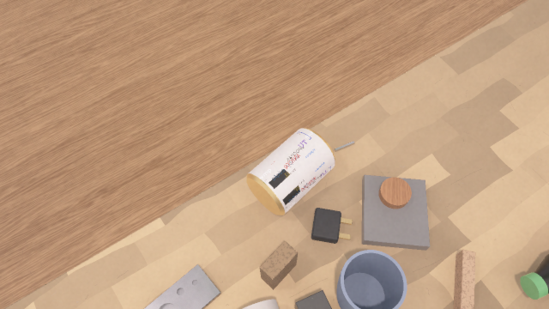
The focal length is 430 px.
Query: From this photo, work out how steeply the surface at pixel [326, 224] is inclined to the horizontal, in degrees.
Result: 0
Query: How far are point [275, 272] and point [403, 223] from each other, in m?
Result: 0.194
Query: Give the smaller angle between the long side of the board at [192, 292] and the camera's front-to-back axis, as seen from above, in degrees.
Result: 49
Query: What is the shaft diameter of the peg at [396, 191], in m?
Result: 0.042
